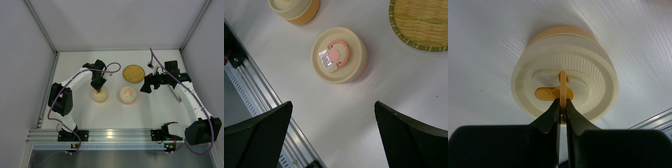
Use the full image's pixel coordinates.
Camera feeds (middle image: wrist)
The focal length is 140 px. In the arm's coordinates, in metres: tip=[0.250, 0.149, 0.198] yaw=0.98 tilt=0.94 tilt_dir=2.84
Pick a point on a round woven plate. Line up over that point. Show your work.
Round woven plate: at (423, 24)
Spot straight below the gripper: (361, 95)
Gap right in the image ≈ 0.123 m
Gap up in the image ≈ 0.143 m
Image right, in the arm's axes = (cos(yaw), sin(yaw)) = (cos(0.98), sin(0.98)) = (0.557, 0.830)
Image up, in the arm's axes = (-sin(yaw), cos(yaw)) = (-0.830, 0.557)
Move = gap right × image right + gap up × image up = 0.123 × (0.557, 0.830) + 0.143 × (-0.830, 0.557) = (-0.050, 0.182) m
Goal = tip + move = (0.250, 0.149) + (-0.050, 0.182) = (0.200, 0.331) m
Distance to move = √((-0.050)² + 0.182²) = 0.189 m
Lined up already (within 0.02 m)? 0.189 ≥ 0.02, so no
